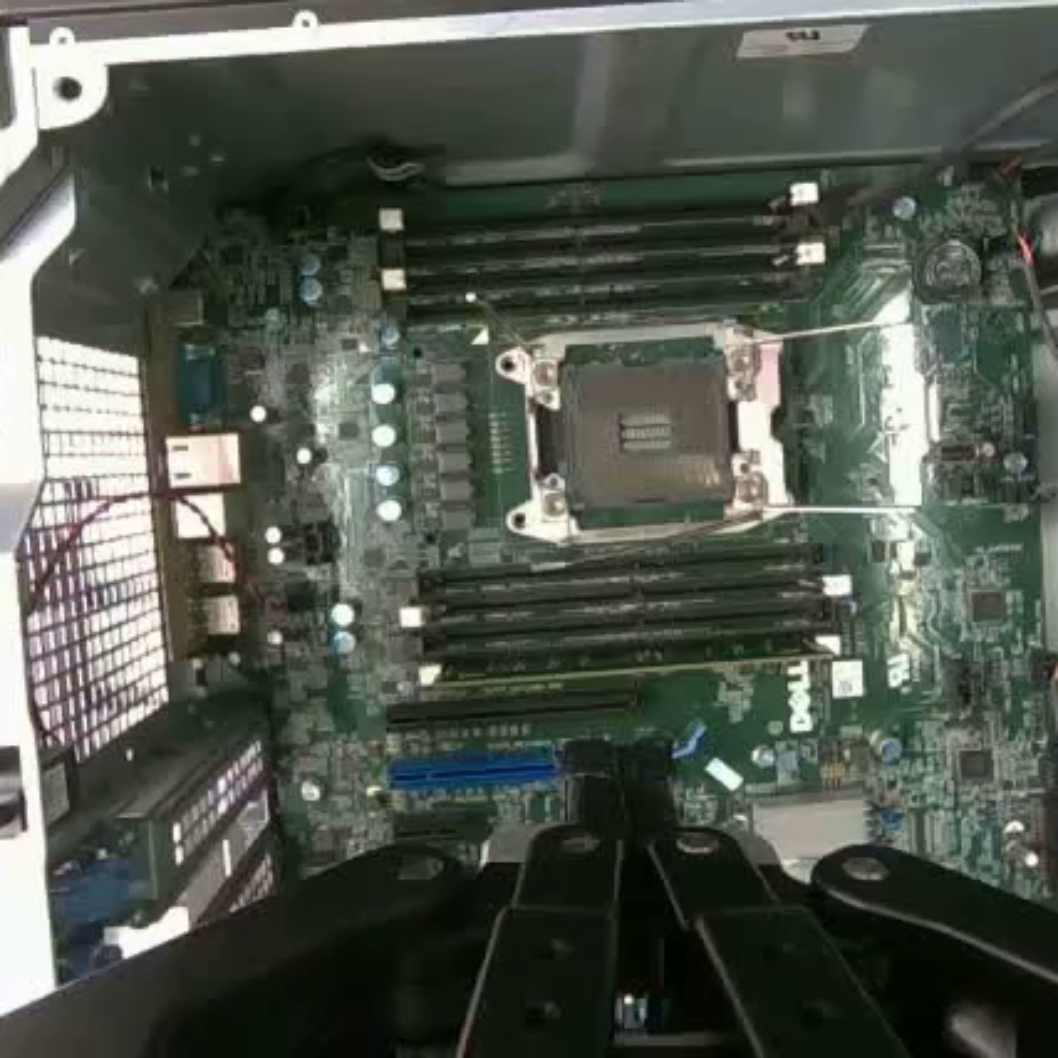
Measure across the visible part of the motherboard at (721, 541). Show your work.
True size ≈ 30.5 cm
Opposite edges: (186, 564), (1037, 529)
Size in pixels = √((1037 - 186)² + (564 - 529)²) = 852 px
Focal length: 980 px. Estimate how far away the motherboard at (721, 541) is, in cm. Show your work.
Distance = focal length · true size / size in pixels = 980 · 30.5 / 852 = 35.1 cm
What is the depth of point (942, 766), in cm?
35.8
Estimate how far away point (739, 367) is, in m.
0.347
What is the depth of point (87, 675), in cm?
26.1
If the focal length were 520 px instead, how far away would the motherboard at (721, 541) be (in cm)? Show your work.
Distance = focal length · true size / size in pixels = 520 · 30.5 / 852 = 18.6 cm
